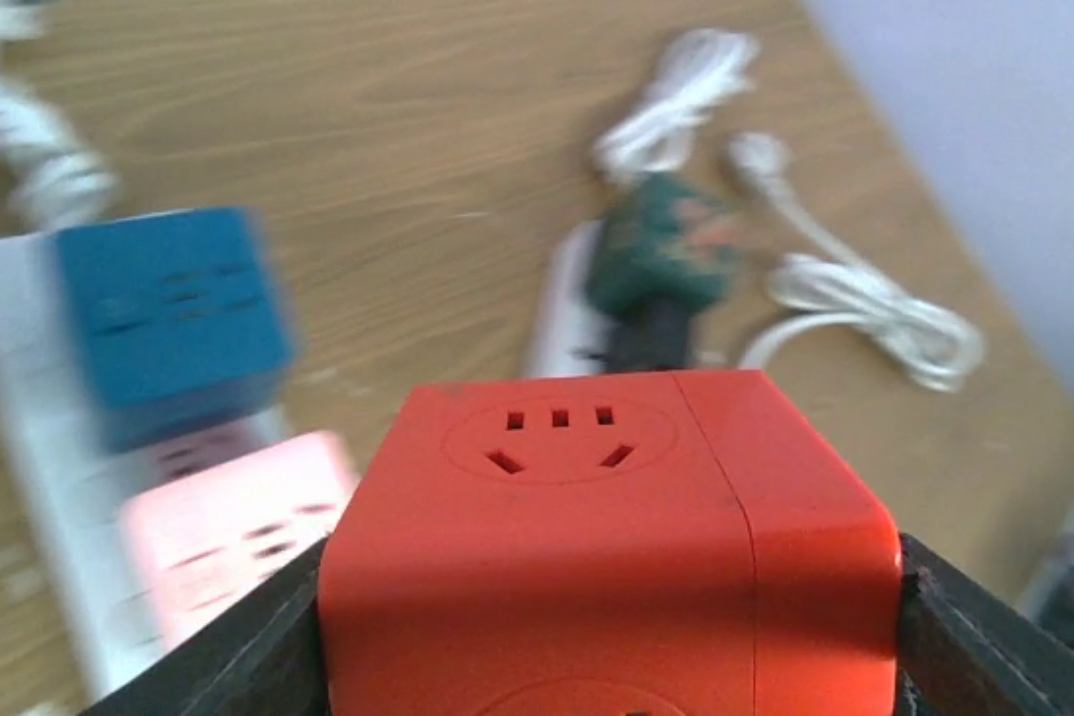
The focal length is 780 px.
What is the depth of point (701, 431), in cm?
10.1
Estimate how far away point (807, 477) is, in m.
0.09
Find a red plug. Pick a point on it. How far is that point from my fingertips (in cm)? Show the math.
Where the fingertips would meet: pixel (622, 584), depth ≈ 9.5 cm
Red plug: pixel (612, 573), depth ≈ 7.5 cm
Ahead = object depth - fingertip depth = 7.5 - 9.5 = -2.0 cm
Right of the fingertips ≈ -0.1 cm
Down from the fingertips ≈ -0.8 cm
Distance = sqrt(ahead^2 + right^2 + down^2) = sqrt((-2.0)^2 + (-0.1)^2 + (-0.8)^2) = 2.2 cm
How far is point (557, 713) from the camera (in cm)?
7.6
